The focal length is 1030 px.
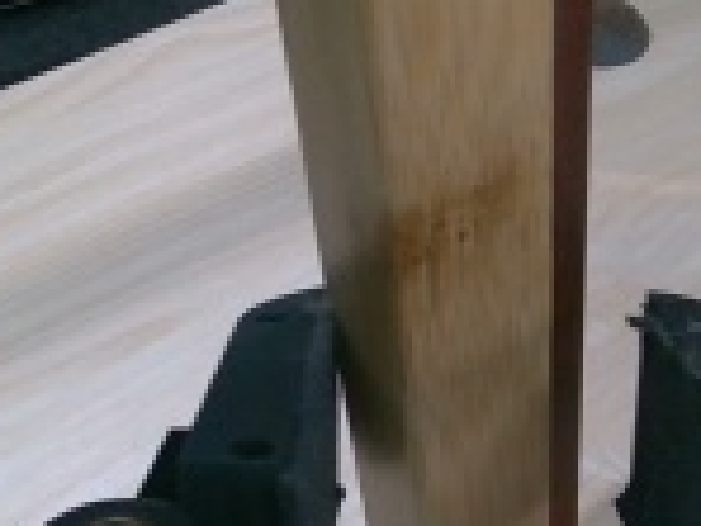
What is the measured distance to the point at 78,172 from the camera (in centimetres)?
34.0

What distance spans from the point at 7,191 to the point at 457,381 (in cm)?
27.9

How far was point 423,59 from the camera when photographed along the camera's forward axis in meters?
0.07

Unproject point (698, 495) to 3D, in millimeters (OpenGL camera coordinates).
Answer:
(30, -20, -86)

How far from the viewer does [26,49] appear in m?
1.30

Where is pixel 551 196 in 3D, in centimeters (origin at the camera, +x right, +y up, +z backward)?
(1.5, 0.5, -7.8)

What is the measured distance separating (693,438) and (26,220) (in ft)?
0.90

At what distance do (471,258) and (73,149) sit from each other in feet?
0.95

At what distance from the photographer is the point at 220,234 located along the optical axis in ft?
1.07

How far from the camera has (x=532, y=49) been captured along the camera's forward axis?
7.2 cm

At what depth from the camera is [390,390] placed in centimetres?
8.3

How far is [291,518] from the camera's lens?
7.5cm

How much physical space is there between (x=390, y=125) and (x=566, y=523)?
0.05 metres

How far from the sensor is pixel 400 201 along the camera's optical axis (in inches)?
2.81

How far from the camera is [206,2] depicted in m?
1.37

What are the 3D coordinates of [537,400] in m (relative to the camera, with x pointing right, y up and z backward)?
(0.016, -0.012, -0.088)

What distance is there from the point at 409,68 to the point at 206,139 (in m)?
0.29
